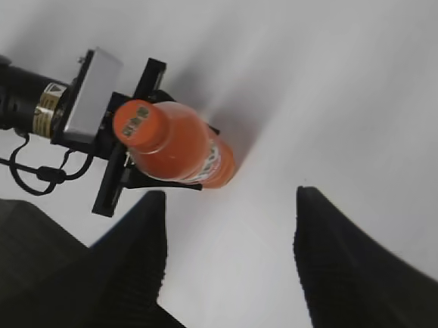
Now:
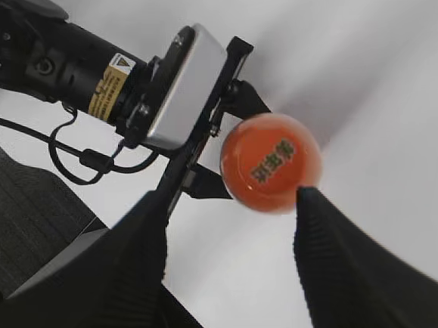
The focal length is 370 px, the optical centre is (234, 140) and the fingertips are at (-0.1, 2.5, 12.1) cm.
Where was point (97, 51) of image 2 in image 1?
[33, 82]
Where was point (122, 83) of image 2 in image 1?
[56, 104]
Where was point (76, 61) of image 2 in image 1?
[15, 92]
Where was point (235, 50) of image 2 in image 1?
[151, 67]
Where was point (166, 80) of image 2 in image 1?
[75, 89]
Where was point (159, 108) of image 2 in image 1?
[71, 109]
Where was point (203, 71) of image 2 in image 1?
[103, 79]
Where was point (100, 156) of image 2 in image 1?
[51, 170]
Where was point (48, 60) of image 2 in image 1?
out of view
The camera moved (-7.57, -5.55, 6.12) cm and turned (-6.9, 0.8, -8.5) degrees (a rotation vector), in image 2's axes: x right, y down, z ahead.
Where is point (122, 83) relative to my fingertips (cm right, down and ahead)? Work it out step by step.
Same point in image 1: (56, 104)
Lens distortion: small
Without the rotation = (56, 104) rotated by (6.9, -0.8, 8.5) degrees = (56, 31)
Disparity in x = 56 - 122 = -66 px
Pixels from centre = 56 - 234 = -178 px
Depth = (focal length * move right - pixels from centre * move ahead) / disparity = (370 * (-7.57) - (-178) * 6.12) / (-66) = (-2800.9 - (-1089.36)) / (-66) = -1711.54 / (-66) = 25.9 cm
Right of the camera = (x - centre x) * depth / focal length = (122 - 234) * 25.9 / 370 = -7.8 cm
Down from the camera = (y - centre y) * depth / focal length = (83 - 140) * 25.9 / 370 = -4.0 cm
Offset = (right, down, depth) - fingertips = (-7.8, -4.0, 25.9) - (-0.1, 2.5, 12.1) = (-7.7, -6.5, 13.8) cm
Between the fingers? no
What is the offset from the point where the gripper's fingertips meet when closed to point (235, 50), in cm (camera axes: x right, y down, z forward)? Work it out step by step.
Same point in image 1: (151, 67)
Lens distortion: small
Without the rotation = (151, 67) rotated by (6.9, -0.8, 8.5) degrees = (158, 7)
Disparity in x = 158 - 235 = -77 px
Pixels from centre = 158 - 234 = -76 px
Depth = (focal length * move right - pixels from centre * move ahead) / disparity = (370 * (-7.57) - (-76) * 6.12) / (-77) = (-2800.9 - (-465.12)) / (-77) = -2335.78 / (-77) = 30.3 cm
Right of the camera = (x - centre x) * depth / focal length = (235 - 234) * 30.3 / 370 = 0.1 cm
Down from the camera = (y - centre y) * depth / focal length = (50 - 140) * 30.3 / 370 = -7.4 cm
Offset = (right, down, depth) - fingertips = (0.1, -7.4, 30.3) - (-0.1, 2.5, 12.1) = (0.2, -9.9, 18.2) cm
Between the fingers? no
